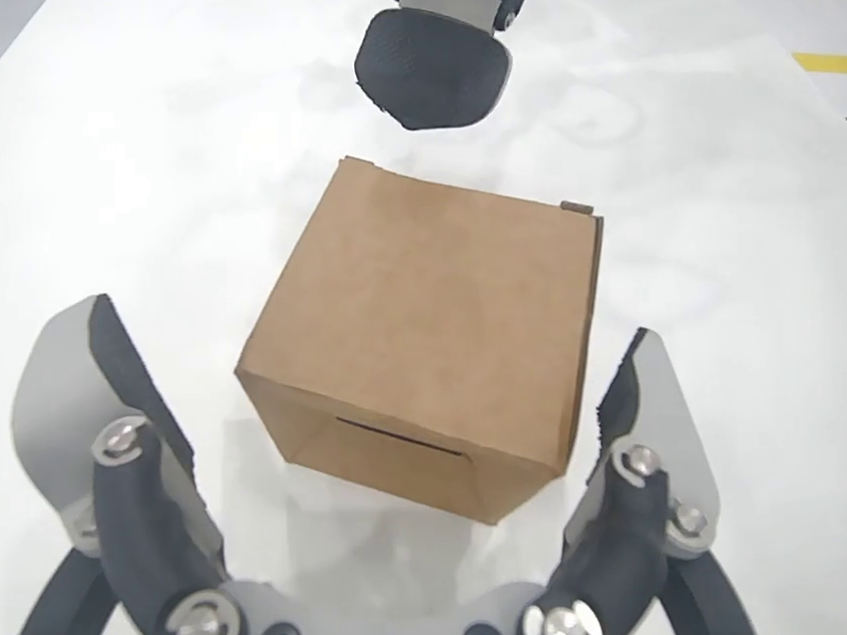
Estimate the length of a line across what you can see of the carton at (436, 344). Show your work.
Actual size ≈ 8.1 cm
Edge pixels: (264, 308), (584, 376)
Size in the image = √((584 - 264)² + (376 - 308)²) = 327 px
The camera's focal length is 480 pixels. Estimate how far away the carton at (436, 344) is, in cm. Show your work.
Distance = focal length × actual size / size in the image = 480 × 8.1 / 327 = 11.9 cm
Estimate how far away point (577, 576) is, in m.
0.068
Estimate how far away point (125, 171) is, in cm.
26.4
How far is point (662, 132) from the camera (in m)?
0.292
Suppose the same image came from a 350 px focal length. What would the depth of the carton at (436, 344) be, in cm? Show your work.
Distance = focal length × actual size / size in the image = 350 × 8.1 / 327 = 8.7 cm
